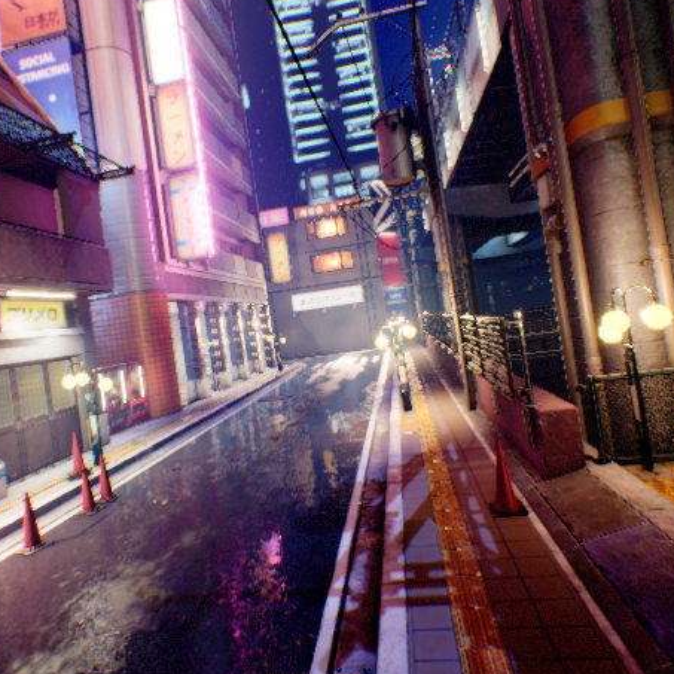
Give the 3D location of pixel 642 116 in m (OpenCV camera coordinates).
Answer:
(4.14, -3.02, 6.57)

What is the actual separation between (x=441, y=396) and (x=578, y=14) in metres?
9.38

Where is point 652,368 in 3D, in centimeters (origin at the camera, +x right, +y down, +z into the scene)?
(448, 42, 710)

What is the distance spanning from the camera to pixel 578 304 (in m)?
7.62

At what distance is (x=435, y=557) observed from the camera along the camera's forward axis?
5101 mm

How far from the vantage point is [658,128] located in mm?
6899

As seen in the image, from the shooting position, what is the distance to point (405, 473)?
772 cm

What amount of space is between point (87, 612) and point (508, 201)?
27.8 meters

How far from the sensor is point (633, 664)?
11.3 feet

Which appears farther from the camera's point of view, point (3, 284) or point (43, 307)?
point (43, 307)

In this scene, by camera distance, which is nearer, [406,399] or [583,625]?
[583,625]

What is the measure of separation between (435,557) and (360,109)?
235 ft

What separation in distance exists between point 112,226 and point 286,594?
15.3 meters

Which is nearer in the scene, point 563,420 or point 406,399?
point 563,420

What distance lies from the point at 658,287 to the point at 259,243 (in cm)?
2683

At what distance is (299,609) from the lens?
15.9ft

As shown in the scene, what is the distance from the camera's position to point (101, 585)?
577 centimetres

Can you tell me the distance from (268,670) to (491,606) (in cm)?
193

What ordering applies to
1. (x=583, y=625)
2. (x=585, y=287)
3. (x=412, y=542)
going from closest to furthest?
(x=583, y=625)
(x=412, y=542)
(x=585, y=287)

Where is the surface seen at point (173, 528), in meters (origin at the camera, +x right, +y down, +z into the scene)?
(-2.49, 2.87, 7.22)

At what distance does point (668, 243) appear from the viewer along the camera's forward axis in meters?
6.98

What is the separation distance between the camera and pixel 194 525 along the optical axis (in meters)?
7.23

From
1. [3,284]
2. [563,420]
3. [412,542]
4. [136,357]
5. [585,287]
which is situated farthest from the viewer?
[136,357]
